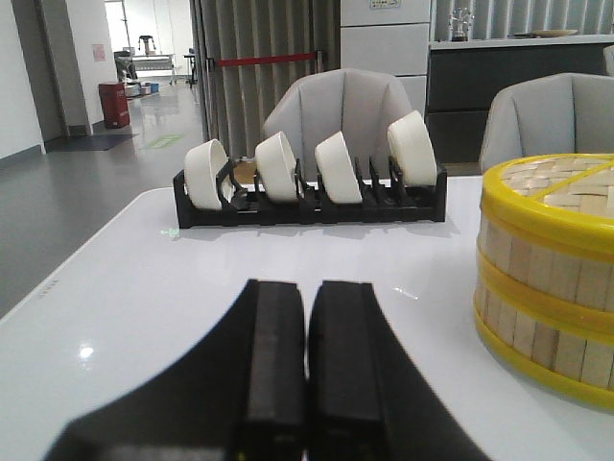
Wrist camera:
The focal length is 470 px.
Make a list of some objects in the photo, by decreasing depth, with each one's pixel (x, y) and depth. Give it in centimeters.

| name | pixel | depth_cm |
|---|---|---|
| gray chair | [362, 105] | 151.5 |
| gray chair | [565, 112] | 105.4 |
| black rack | [381, 203] | 72.0 |
| white cup | [202, 162] | 70.1 |
| white cup | [275, 160] | 69.9 |
| white cup | [339, 178] | 68.5 |
| white cup | [411, 145] | 68.5 |
| yellow bamboo steamer | [544, 295] | 35.3 |

